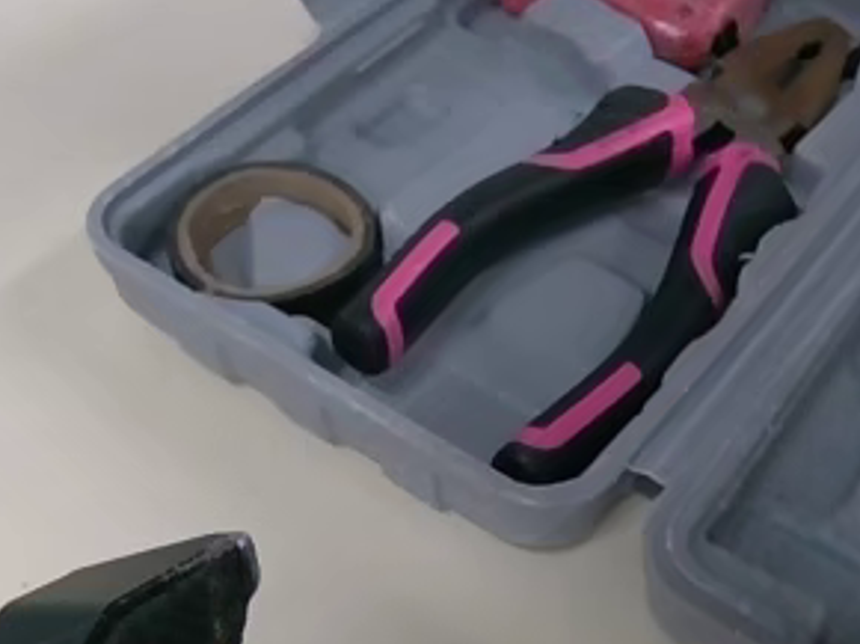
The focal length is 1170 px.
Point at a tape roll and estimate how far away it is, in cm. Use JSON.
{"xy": [226, 203], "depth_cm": 24.6}
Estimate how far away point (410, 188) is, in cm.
25.7
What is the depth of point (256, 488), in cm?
21.4
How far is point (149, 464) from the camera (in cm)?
21.5
